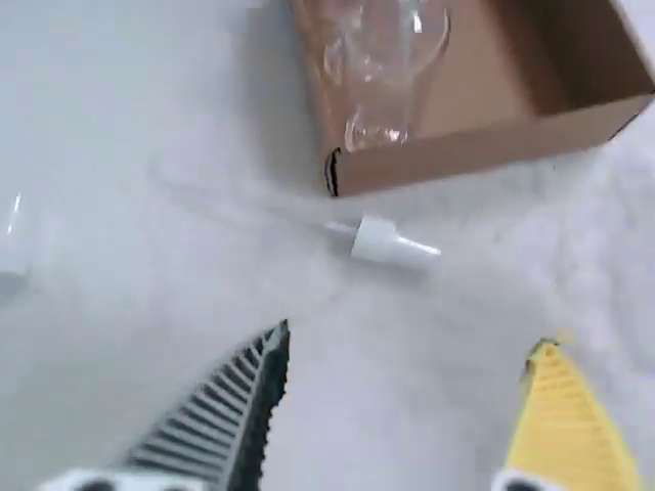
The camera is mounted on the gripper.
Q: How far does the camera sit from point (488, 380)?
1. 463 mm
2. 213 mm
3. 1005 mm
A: 2
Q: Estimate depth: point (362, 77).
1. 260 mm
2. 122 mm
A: 1
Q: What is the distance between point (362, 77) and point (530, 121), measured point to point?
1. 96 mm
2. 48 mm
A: 1
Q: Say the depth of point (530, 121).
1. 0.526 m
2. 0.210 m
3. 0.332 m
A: 2
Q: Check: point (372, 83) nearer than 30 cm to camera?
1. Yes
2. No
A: 1
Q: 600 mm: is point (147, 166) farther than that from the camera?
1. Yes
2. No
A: 2
